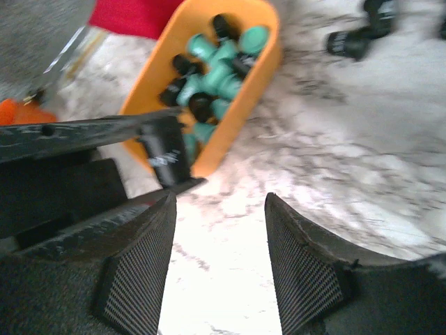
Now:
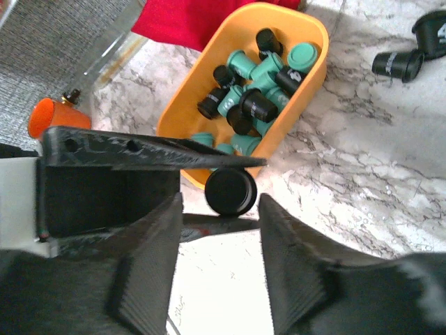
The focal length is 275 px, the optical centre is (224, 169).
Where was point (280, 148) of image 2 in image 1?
[241, 135]
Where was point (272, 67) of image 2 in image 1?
[229, 53]
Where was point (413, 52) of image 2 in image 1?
[361, 31]
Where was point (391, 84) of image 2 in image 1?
[343, 64]
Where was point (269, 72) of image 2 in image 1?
[226, 59]
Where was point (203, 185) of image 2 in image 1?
hidden
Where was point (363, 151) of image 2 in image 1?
[320, 132]
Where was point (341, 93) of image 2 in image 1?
[297, 75]
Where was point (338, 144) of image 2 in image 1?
[296, 127]
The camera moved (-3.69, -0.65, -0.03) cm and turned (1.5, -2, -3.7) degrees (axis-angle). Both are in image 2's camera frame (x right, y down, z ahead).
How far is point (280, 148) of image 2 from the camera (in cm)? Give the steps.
In image 1: (241, 135)
Lens distortion: small
With the camera's turn undone = (241, 135) rotated by (-1.5, 2, 3.7) degrees = (253, 144)
Shift in x = 253 − 280 = -27 px
Pixels from centre = 253 − 224 = 29 px
Depth = (focal length × move right − pixels from centre × move ahead) / shift = (275 × (-3.69) − 29 × (-0.03)) / (-27) = (-1014.75 − (-0.87)) / (-27) = -1013.88 / (-27) = 37.6 cm
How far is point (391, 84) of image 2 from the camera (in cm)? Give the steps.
In image 1: (343, 64)
Lens distortion: small
With the camera's turn undone = (343, 64) rotated by (-1.5, 2, 3.7) degrees = (360, 79)
Shift in x = 360 − 391 = -31 px
Pixels from centre = 360 − 224 = 136 px
Depth = (focal length × move right − pixels from centre × move ahead) / shift = (275 × (-3.69) − 136 × (-0.03)) / (-31) = (-1014.75 − (-4.08)) / (-31) = -1010.67 / (-31) = 32.6 cm
